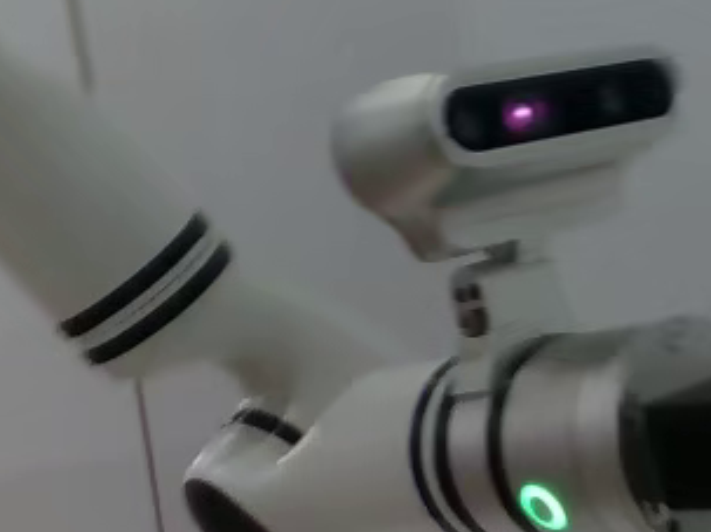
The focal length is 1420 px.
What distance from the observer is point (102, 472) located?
46.95 inches

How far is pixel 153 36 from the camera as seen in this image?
3.343ft

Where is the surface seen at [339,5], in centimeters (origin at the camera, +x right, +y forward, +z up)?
(-1.0, 99.3, 17.9)

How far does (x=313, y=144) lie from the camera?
39.90 inches

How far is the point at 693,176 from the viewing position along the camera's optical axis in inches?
38.06

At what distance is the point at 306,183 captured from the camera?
1023 millimetres

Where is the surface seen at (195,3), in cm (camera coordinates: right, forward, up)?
(-10.8, 100.9, 18.1)

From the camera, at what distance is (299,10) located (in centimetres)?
99.8

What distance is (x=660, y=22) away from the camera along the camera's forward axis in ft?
3.11

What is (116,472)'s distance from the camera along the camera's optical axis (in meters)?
1.19

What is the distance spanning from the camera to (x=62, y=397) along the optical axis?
3.885 feet
